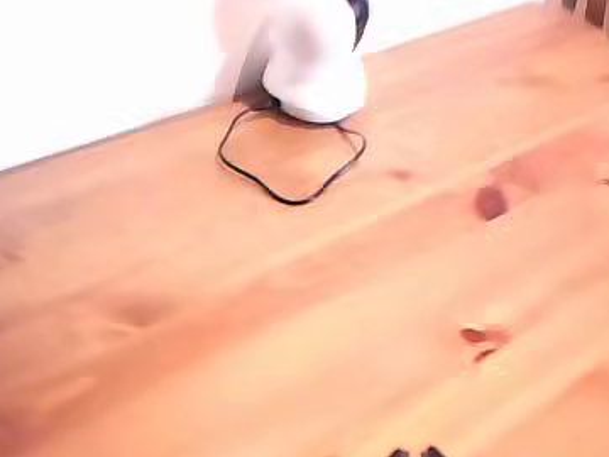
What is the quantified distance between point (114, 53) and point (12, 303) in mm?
198

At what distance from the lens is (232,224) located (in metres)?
0.56

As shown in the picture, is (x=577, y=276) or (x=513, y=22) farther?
(x=513, y=22)

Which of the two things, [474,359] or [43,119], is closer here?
[474,359]

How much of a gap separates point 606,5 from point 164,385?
0.63m

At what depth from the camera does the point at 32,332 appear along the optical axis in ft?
1.58

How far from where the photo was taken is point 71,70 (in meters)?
0.57

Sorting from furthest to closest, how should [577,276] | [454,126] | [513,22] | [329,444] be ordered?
[513,22]
[454,126]
[577,276]
[329,444]

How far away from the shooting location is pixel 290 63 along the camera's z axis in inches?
24.69

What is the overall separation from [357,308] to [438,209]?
123 millimetres

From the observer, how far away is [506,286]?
1.700ft

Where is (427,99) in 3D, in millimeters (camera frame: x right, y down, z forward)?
(110, -115, 690)

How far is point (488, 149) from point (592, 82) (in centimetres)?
16.6

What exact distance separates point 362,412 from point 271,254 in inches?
5.64

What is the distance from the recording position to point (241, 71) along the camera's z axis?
2.172 ft

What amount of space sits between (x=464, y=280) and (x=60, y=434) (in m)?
0.27

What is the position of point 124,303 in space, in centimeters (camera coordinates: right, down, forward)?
(-11.3, 4.9, 50.0)

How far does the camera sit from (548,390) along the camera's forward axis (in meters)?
0.45

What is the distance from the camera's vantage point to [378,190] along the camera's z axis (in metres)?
0.59

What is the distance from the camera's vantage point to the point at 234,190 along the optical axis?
587 mm

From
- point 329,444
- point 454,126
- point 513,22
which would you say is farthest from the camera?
point 513,22

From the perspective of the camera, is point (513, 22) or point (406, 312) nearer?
point (406, 312)

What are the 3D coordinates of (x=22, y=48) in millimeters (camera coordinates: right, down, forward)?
(-181, -115, 543)
